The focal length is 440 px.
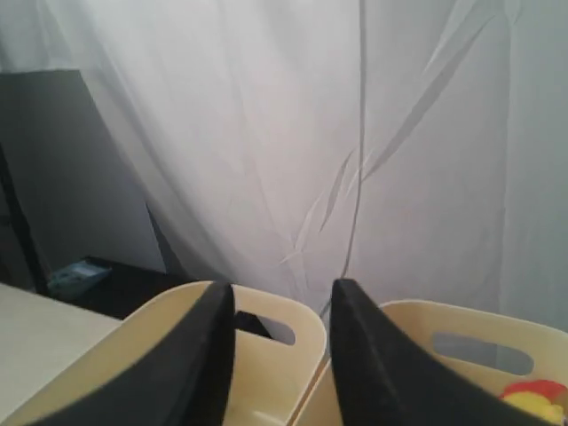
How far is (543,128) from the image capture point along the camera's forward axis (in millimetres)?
367

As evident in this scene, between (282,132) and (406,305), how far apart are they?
236 millimetres

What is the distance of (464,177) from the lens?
0.419 metres

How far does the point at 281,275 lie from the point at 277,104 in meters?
0.249

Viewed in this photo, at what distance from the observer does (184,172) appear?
2.052 feet

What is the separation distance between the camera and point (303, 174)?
1.669 ft

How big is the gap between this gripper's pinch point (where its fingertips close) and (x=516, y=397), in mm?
263

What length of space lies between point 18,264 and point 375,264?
0.755 meters

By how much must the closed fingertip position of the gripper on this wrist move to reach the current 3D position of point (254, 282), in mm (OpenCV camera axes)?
(-42, 101, 540)

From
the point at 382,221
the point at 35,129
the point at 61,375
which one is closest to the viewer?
the point at 61,375

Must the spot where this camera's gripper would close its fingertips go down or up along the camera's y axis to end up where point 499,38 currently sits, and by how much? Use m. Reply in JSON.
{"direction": "up", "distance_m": 0.156}

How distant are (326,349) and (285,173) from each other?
250mm

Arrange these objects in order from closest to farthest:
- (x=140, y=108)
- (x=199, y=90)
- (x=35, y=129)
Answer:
1. (x=199, y=90)
2. (x=140, y=108)
3. (x=35, y=129)

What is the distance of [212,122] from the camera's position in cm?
54.3

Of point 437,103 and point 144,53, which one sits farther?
point 144,53

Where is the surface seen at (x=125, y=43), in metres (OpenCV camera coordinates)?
(-0.197, -0.190, 0.554)

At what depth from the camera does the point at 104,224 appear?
95.8cm

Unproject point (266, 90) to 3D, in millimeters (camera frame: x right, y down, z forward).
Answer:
(-17, -114, 478)

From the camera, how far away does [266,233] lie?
58.8cm

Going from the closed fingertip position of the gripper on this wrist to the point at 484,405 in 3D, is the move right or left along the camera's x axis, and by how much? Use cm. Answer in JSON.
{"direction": "right", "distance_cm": 2.9}

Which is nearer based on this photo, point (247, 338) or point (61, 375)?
point (61, 375)

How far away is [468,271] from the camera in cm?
46.5

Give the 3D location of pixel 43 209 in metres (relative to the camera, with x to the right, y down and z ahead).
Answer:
(-0.558, 0.036, 1.032)

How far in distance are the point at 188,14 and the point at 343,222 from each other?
290 millimetres

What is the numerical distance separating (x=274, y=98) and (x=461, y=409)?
43.9cm

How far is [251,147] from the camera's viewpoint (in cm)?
53.0

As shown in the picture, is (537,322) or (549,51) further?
(537,322)
